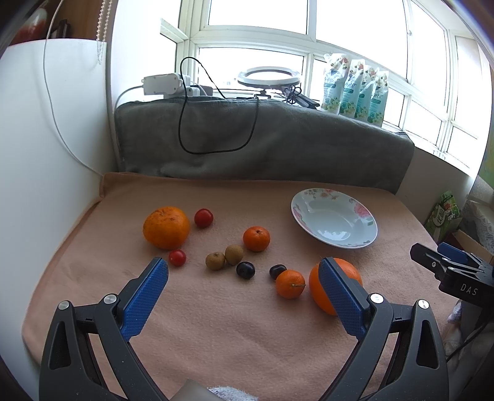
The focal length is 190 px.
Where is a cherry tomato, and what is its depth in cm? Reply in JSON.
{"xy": [204, 217], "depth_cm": 31.4}
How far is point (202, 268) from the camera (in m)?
0.25
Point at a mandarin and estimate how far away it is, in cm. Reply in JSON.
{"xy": [256, 238], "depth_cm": 27.3}
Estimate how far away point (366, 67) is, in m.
0.42
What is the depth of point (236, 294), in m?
0.22
